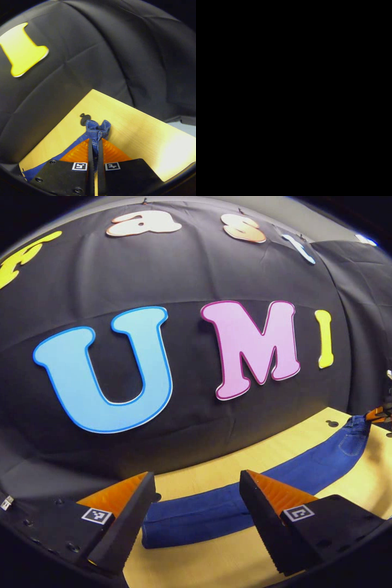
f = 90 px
Straight-line distance, the spot at <134, 67> to the table at <137, 128>: 43 cm.
The camera sees the table at <137, 128> at a depth of 19 cm.
The spot at <92, 57> and the spot at <160, 96> sit about 51 cm from each other.
The spot at <92, 57> is at a depth of 41 cm.
The scene depth at the spot at <113, 75> is 54 cm.
distance from the spot at <138, 43> to the spot at <154, 93> is roughly 38 cm
The distance between the lens and the spot at <134, 67> is 48 cm.
The camera sees the spot at <138, 43> at a depth of 36 cm.
